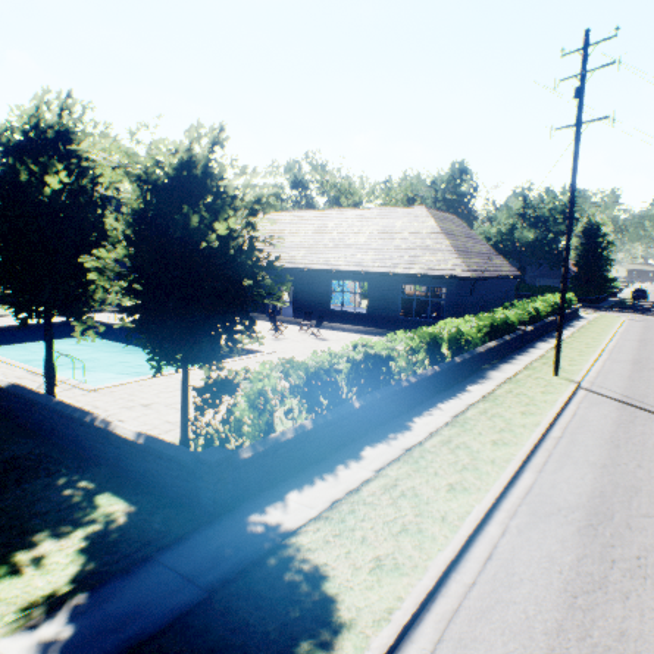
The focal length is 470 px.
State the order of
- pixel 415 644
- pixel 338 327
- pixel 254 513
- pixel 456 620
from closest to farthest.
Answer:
1. pixel 415 644
2. pixel 456 620
3. pixel 254 513
4. pixel 338 327

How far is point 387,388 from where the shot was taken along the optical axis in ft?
39.7

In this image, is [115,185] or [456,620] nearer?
[456,620]

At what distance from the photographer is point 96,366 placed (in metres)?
27.3

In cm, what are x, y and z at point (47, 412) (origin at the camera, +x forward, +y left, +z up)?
(1047, 602, -184)

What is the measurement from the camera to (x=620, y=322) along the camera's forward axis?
35.0 meters

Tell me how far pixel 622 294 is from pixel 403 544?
83186 millimetres

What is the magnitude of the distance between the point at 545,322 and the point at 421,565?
2523 cm

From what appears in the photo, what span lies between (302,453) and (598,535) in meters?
5.17

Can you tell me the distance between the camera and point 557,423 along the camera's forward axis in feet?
40.3

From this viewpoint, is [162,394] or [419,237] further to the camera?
[419,237]

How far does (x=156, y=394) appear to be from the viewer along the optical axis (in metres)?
13.9

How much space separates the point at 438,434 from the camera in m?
11.0

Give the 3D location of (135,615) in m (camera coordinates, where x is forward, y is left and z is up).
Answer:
(5.38, 2.11, -3.19)

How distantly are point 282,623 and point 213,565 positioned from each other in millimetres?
1400

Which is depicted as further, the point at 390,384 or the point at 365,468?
the point at 390,384

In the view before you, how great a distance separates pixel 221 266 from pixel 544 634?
708cm

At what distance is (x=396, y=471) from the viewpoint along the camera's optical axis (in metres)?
9.05

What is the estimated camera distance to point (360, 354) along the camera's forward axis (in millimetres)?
11816

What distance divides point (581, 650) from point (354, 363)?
7.39m

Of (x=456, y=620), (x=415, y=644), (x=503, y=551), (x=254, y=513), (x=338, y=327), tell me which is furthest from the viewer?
(x=338, y=327)

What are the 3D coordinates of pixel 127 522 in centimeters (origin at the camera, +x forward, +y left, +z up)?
(736, 303, -297)

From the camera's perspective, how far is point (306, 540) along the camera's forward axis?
6796 mm
